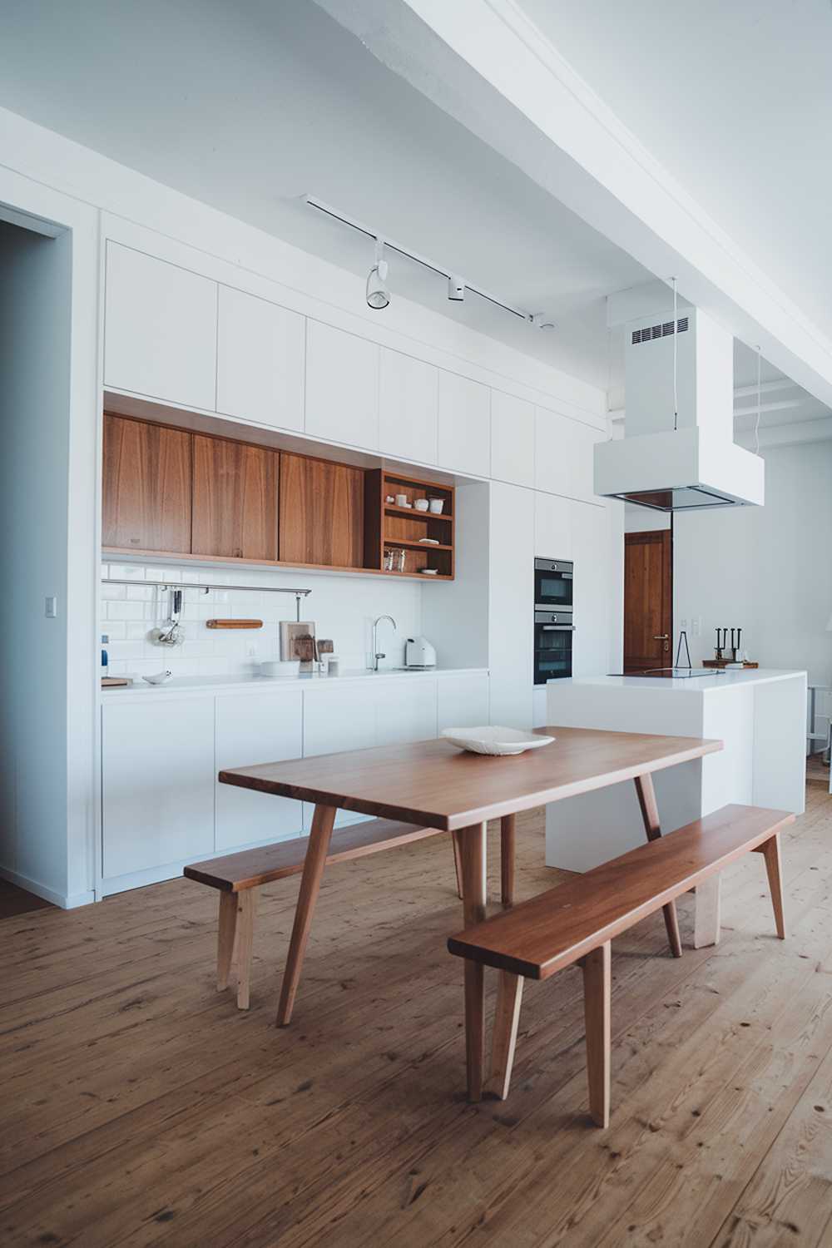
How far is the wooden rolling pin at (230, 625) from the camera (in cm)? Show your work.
Opposite edges: (205, 624), (262, 624)
Real size ~ 30.1 cm
Apparent size = 262 - 205 = 57 px
Focal length ~ 830 px
Distance from the camera = focal length * real size / apparent size = 830 * 30.1 / 57 = 438.3 cm
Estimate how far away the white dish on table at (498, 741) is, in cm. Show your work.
Opposite edges: (442, 738), (554, 738)
Real size ~ 36.7 cm
Apparent size = 554 - 442 = 112 px
Distance from the camera = focal length * real size / apparent size = 830 * 36.7 / 112 = 272.0 cm
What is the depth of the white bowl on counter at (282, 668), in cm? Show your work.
Opposite edges: (259, 671), (300, 668)
Real size ~ 20.8 cm
Apparent size = sqrt((300 - 259)**2 + (671 - 668)**2) = 41 px
Distance from the camera = focal length * real size / apparent size = 830 * 20.8 / 41 = 421.1 cm
